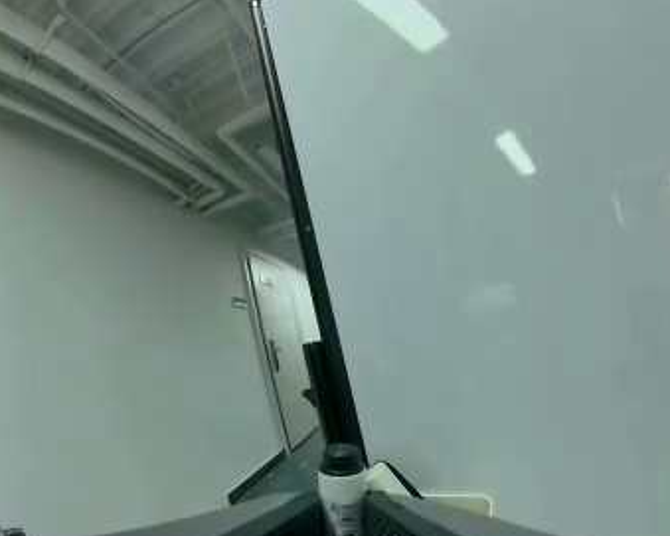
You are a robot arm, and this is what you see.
Between the spot at 578,244 and the whiteboard at 599,232, the distance is two centimetres.
Between the spot at 323,368 and the spot at 228,234, the distance is two hundred eighty-nine centimetres.
Between the spot at 495,252 and the spot at 161,424, the distance is one hundred eighty-eight centimetres.
Between the spot at 76,451 and the spot at 323,378, the distance is one hundred forty-eight centimetres.
The whiteboard at 599,232 sits nineteen centimetres from the camera.
From where the picture was taken, the spot at 578,244 is about twenty centimetres away.
The spot at 323,378 lies at roughly twenty-eight centimetres from the camera.
